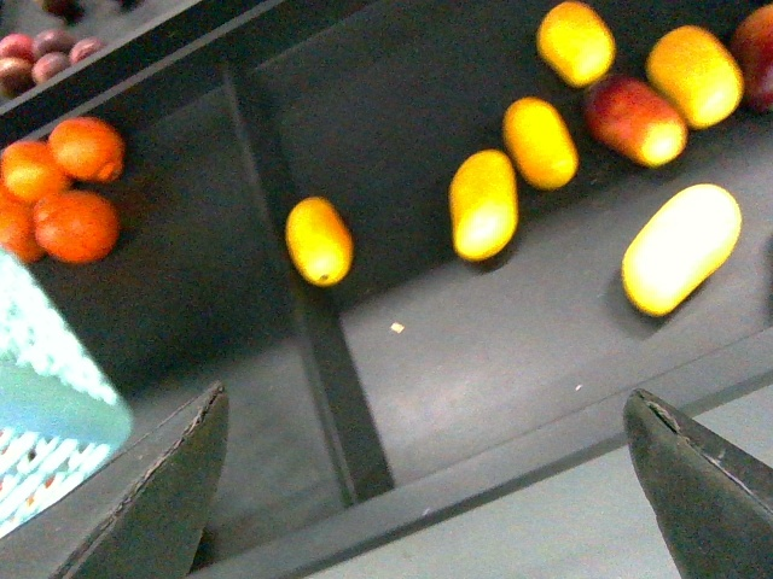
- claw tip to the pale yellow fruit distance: 37.3 cm
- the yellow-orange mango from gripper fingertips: 42.8 cm
